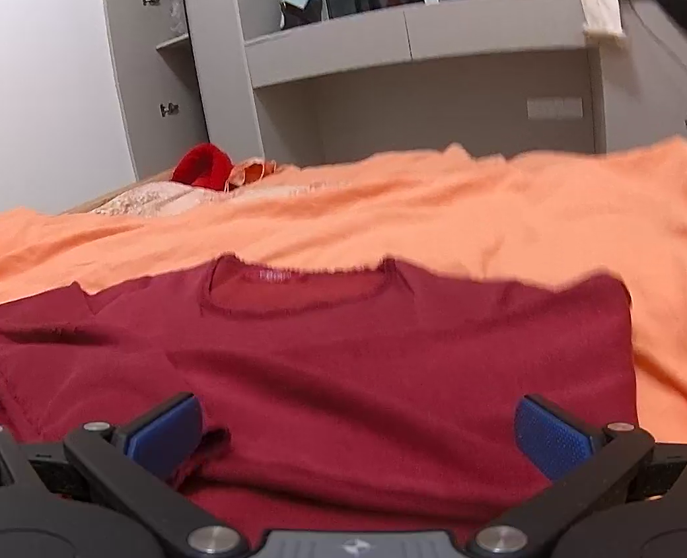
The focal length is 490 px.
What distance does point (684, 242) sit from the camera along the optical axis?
0.297 metres

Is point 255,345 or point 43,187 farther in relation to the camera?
point 43,187

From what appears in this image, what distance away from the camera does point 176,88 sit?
219.6 centimetres

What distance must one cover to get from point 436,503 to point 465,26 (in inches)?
66.92

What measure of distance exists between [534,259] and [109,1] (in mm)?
2239

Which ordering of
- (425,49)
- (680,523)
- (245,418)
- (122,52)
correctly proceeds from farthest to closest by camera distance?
(122,52), (425,49), (245,418), (680,523)

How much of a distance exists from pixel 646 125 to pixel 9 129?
2.289 metres

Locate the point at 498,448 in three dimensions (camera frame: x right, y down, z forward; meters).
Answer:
(0.062, 0.068, 0.181)

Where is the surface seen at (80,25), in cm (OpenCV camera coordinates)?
(-113.1, -108.4, 167.0)

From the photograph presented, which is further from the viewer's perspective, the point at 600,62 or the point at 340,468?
the point at 600,62

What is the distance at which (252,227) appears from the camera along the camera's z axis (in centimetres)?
56.7

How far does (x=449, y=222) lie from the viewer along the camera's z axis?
45.6 cm

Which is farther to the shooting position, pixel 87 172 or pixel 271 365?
pixel 87 172

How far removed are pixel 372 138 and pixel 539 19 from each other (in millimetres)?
1080

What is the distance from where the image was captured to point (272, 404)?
24.0 centimetres

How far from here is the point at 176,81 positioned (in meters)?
2.185

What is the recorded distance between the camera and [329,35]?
1712 millimetres

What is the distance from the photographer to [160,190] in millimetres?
1101

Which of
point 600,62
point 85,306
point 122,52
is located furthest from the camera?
point 122,52

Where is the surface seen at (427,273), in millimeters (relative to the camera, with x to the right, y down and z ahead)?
(62, -4, 360)

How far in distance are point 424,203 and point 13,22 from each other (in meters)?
1.868

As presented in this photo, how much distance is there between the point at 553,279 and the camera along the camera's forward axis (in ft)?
1.038

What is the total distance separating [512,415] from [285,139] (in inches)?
82.29
